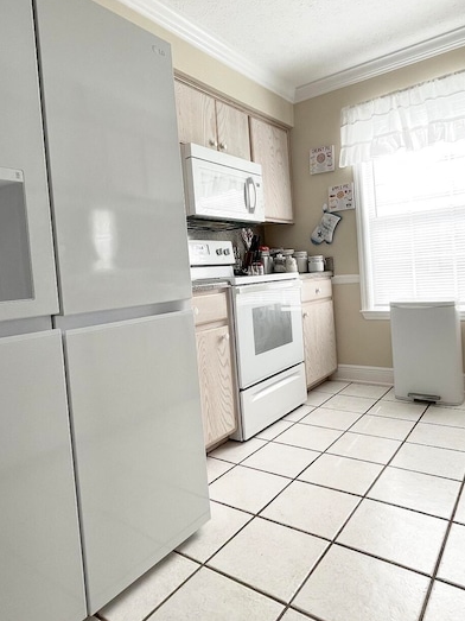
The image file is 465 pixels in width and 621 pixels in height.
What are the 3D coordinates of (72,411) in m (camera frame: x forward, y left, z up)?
(1.17, 0.44, -0.27)

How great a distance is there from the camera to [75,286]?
1.17 metres

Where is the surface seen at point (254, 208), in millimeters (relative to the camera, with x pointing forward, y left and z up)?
(2961, -153, 742)

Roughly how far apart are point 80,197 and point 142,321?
17.0 inches

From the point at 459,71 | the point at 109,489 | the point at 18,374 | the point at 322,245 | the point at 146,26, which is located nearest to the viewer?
the point at 18,374

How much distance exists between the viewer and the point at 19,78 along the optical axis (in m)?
1.03

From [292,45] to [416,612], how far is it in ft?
10.4

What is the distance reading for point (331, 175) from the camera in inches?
135

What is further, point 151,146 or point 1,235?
point 151,146

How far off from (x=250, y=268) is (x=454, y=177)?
1.61m

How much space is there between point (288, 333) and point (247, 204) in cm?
94

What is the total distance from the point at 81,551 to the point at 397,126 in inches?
125

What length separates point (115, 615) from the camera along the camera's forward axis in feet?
4.25

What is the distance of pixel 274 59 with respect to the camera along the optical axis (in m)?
3.03

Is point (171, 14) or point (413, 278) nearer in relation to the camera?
point (171, 14)

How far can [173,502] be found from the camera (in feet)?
4.86

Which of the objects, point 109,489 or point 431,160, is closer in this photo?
point 109,489

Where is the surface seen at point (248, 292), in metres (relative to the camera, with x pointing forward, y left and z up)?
(2.46, -0.09, 0.11)

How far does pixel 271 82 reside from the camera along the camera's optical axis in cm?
326

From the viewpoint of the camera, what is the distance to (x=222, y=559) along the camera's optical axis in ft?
4.92

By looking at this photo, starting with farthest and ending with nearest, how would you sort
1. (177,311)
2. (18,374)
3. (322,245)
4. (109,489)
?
(322,245) → (177,311) → (109,489) → (18,374)

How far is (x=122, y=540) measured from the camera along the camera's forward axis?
1311 mm

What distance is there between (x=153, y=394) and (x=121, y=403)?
0.44 ft
